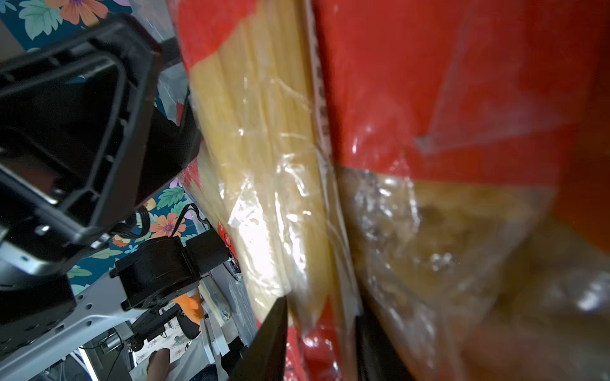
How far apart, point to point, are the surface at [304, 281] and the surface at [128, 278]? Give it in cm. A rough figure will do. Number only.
36
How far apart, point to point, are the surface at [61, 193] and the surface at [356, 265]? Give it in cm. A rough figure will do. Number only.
13
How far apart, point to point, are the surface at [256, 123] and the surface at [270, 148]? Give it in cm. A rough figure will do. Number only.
1
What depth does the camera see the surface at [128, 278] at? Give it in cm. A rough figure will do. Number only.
31
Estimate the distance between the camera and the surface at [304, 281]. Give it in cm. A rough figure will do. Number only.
9
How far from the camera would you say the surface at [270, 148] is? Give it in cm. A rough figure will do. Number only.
8
